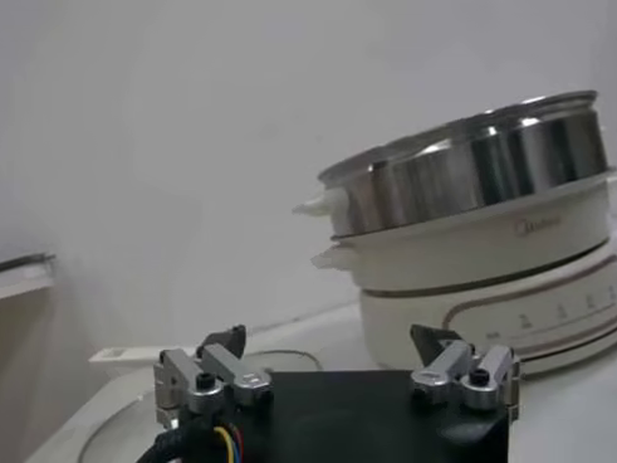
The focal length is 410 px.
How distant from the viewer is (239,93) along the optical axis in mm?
765

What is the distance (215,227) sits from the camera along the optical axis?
2.556 feet

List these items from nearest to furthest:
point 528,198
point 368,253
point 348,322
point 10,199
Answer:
point 528,198 → point 368,253 → point 348,322 → point 10,199

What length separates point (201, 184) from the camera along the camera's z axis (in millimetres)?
771

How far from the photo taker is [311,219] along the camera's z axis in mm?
794

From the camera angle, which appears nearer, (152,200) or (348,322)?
(348,322)

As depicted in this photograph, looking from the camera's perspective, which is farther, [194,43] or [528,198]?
[194,43]

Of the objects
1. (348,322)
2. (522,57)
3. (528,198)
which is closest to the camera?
(528,198)

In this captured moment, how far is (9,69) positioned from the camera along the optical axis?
726mm

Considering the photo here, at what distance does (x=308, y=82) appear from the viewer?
77.5 cm

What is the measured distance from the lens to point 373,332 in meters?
0.448

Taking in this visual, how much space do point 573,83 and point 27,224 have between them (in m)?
1.103

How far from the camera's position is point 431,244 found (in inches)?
14.22

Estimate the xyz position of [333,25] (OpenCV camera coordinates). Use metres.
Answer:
(0.047, -0.384, 0.772)

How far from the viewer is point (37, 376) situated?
30.33 inches

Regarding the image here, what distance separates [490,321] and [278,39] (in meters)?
0.636

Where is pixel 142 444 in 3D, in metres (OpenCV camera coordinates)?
(-0.181, 0.232, 0.444)

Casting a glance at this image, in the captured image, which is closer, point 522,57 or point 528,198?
point 528,198

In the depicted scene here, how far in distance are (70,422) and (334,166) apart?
525 millimetres

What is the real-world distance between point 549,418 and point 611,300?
12.0 centimetres

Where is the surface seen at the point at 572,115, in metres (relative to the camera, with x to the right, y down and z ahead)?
(0.222, -0.098, 0.346)

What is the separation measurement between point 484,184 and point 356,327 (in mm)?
367

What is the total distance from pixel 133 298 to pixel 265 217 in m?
0.293
